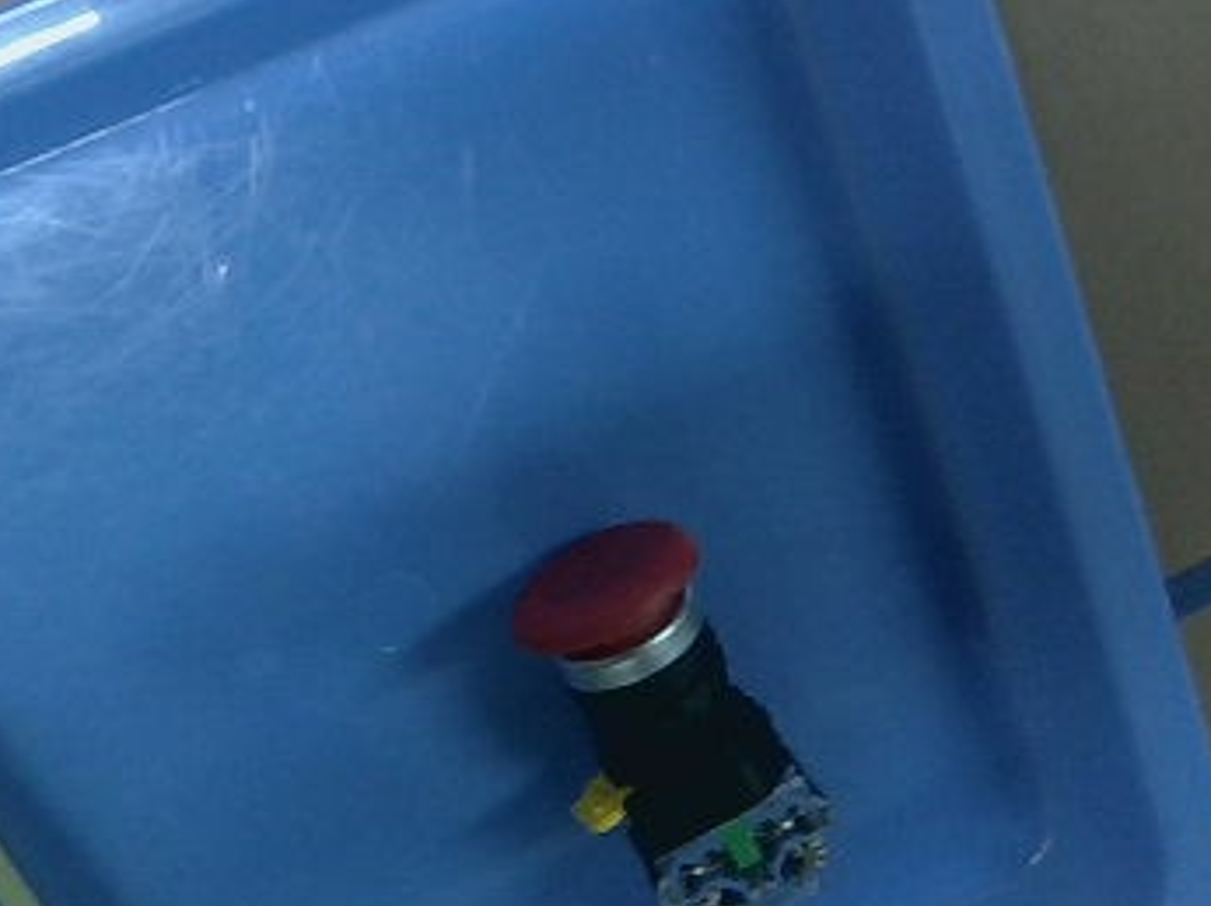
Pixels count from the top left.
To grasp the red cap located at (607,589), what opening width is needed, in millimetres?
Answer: roughly 36 mm
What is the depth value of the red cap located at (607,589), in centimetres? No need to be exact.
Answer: I'd say 29 cm.
